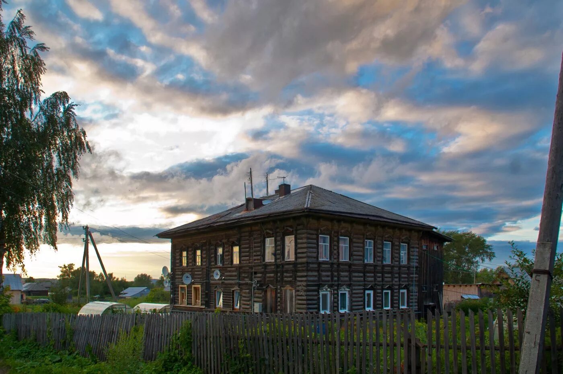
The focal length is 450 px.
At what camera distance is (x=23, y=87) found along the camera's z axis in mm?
24562

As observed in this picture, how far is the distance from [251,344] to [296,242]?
1377 cm

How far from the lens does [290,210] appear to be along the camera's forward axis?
23266 millimetres

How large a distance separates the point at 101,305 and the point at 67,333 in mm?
8689

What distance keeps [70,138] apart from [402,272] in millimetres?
21735

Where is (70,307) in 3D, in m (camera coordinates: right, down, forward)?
(-15.53, 8.89, 33.56)

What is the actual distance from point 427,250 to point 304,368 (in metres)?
25.2

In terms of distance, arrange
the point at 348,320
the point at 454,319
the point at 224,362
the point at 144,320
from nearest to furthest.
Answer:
the point at 454,319 → the point at 348,320 → the point at 224,362 → the point at 144,320

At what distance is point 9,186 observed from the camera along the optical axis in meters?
23.1

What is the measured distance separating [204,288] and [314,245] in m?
11.4

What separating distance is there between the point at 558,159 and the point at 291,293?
19627 millimetres

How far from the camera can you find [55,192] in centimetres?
2534

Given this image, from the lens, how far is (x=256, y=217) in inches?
1011

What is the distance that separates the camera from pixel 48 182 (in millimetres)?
24984

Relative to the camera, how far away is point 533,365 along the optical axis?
541 cm

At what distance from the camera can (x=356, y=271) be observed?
2570 cm

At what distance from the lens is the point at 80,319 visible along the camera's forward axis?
1633cm

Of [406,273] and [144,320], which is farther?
[406,273]

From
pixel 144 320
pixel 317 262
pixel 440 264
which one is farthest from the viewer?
pixel 440 264

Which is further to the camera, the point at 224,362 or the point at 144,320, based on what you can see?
the point at 144,320

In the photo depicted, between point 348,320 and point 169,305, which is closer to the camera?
point 348,320

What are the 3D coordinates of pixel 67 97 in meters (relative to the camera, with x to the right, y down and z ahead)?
(-12.28, -5.15, 26.08)

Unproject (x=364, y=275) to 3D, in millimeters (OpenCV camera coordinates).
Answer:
(4786, 5088, 26219)
